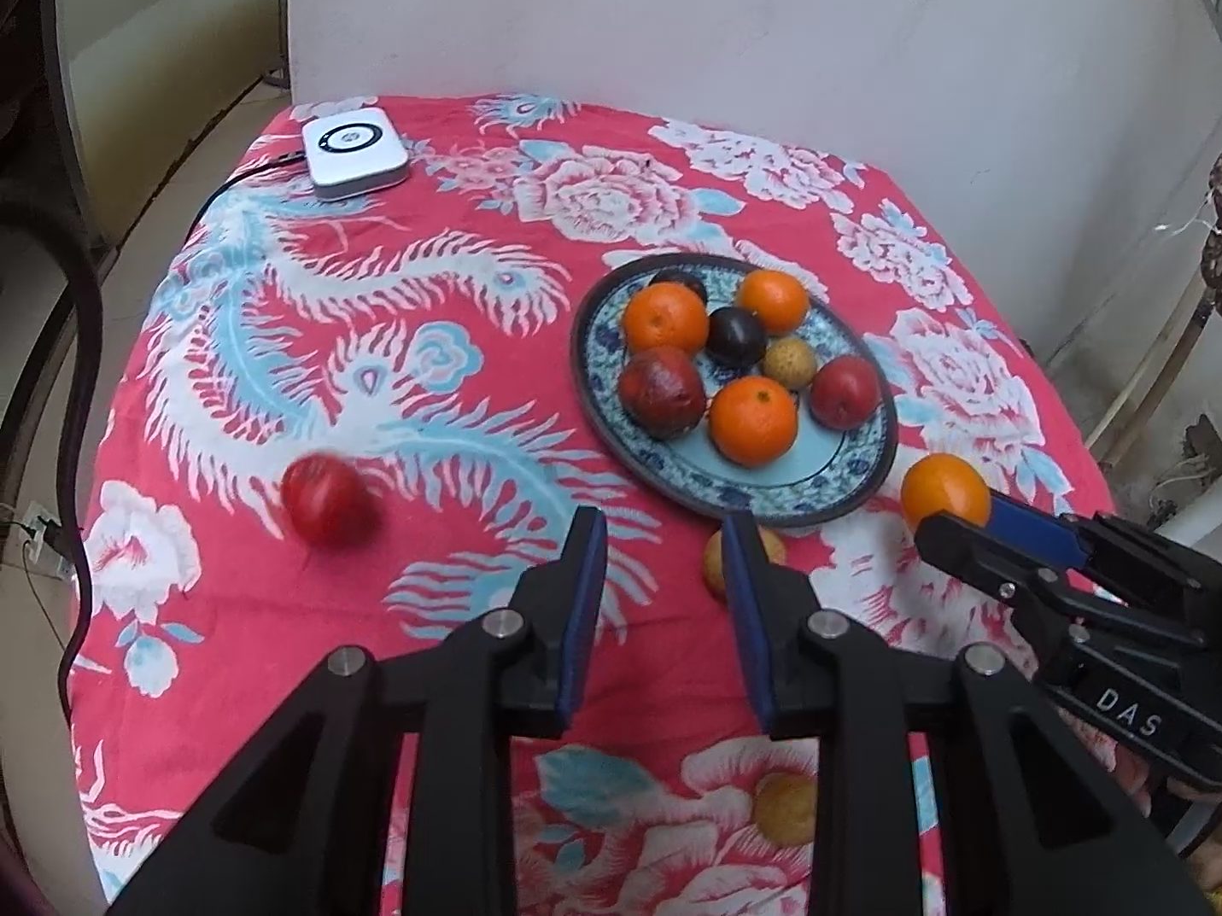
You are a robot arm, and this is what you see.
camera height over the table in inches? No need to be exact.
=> 6 inches
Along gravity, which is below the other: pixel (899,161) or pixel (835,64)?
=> Pixel (899,161)
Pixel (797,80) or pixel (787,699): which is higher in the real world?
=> Pixel (787,699)
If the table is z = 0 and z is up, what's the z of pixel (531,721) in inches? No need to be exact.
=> 3 inches
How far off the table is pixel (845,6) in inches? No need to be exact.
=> 6 inches
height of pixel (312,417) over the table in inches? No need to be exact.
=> 0 inches
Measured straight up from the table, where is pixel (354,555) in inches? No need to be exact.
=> 0 inches
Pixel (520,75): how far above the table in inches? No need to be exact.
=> 1 inch
